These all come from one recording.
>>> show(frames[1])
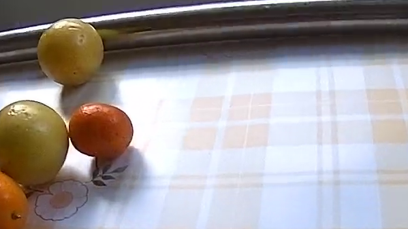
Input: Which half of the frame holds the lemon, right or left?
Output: left
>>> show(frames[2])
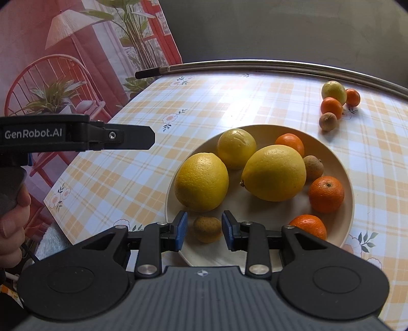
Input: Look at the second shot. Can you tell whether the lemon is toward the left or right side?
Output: right
